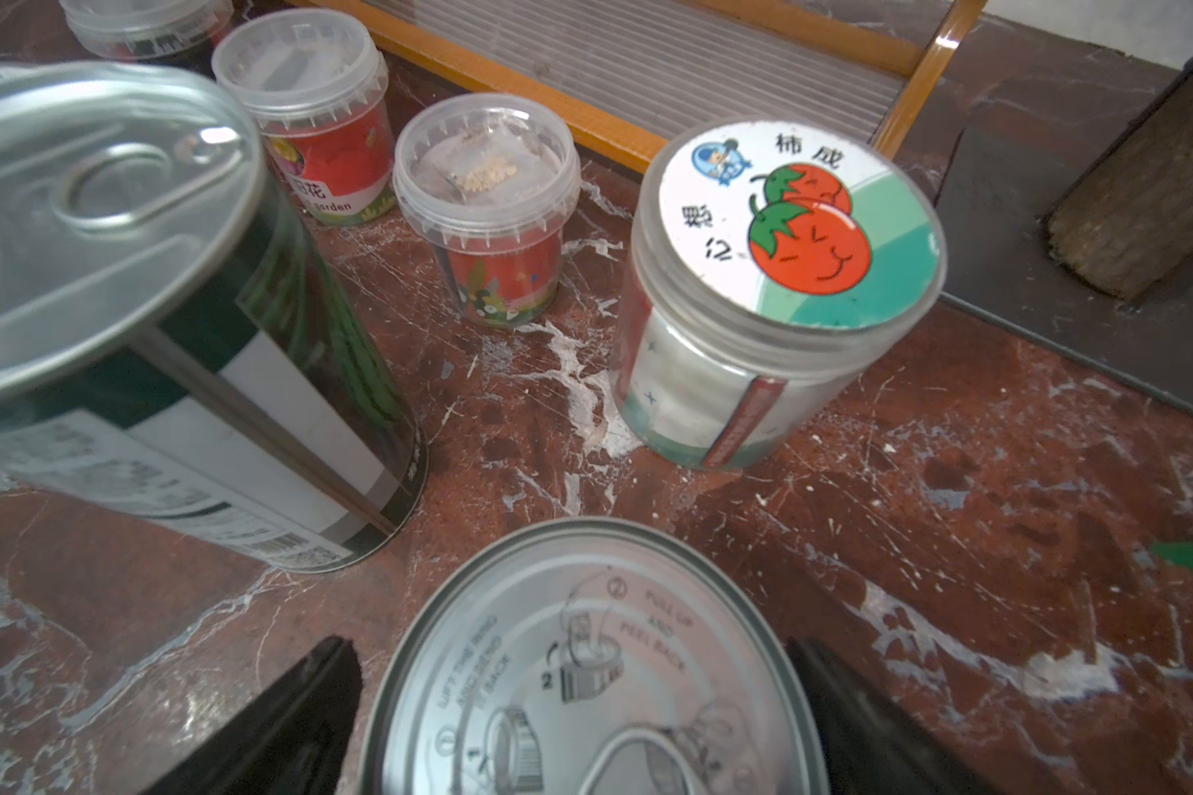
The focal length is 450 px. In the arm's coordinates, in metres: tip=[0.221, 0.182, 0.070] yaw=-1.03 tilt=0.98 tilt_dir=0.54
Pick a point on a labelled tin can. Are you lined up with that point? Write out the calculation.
Labelled tin can: pixel (169, 379)
Going straight down, the gripper lands at: (570, 661)
Error right in the picture ~ -0.066 m
Error up in the picture ~ 0.035 m
Picture right, in the arm's axes = (cos(yaw), sin(yaw)) = (cos(-1.03), sin(-1.03)) = (0.515, -0.857)
Picture up, in the arm's axes = (-sin(yaw), cos(yaw)) = (0.857, 0.515)
Move = error right * picture right + error up * picture up = -0.066 * (0.515, -0.857) + 0.035 * (0.857, 0.515) = (-0.004, 0.075) m
New position = tip + move = (0.221, 0.182) + (-0.004, 0.075) = (0.217, 0.257) m
Distance to move = sqrt((-0.004)**2 + 0.075**2) = 0.075 m
Lined up (within 0.02 m)? 0.075 >= 0.02, so no
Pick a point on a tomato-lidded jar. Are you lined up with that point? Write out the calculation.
Tomato-lidded jar: pixel (788, 266)
Going straight down, the gripper lands at: (570, 661)
Error right in the picture ~ 0.056 m
Error up in the picture ~ 0.083 m
Picture right, in the arm's axes = (cos(yaw), sin(yaw)) = (cos(-1.03), sin(-1.03)) = (0.515, -0.857)
Picture up, in the arm's axes = (-sin(yaw), cos(yaw)) = (0.857, 0.515)
Move = error right * picture right + error up * picture up = 0.056 * (0.515, -0.857) + 0.083 * (0.857, 0.515) = (0.100, -0.005) m
New position = tip + move = (0.221, 0.182) + (0.100, -0.005) = (0.321, 0.177) m
Distance to move = sqrt(0.100**2 + (-0.005)**2) = 0.100 m
Lined up (within 0.02 m)? 0.100 >= 0.02, so no
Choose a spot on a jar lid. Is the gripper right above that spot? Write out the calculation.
Jar lid: pixel (801, 224)
Going straight down, the gripper lands at: (570, 661)
Error right in the picture ~ 0.063 m
Error up in the picture ~ 0.097 m
Picture right, in the arm's axes = (cos(yaw), sin(yaw)) = (cos(-1.03), sin(-1.03)) = (0.515, -0.857)
Picture up, in the arm's axes = (-sin(yaw), cos(yaw)) = (0.857, 0.515)
Move = error right * picture right + error up * picture up = 0.063 * (0.515, -0.857) + 0.097 * (0.857, 0.515) = (0.116, -0.004) m
New position = tip + move = (0.221, 0.182) + (0.116, -0.004) = (0.337, 0.178) m
Distance to move = sqrt(0.116**2 + (-0.004)**2) = 0.116 m
Lined up (within 0.02 m)? 0.116 >= 0.02, so no
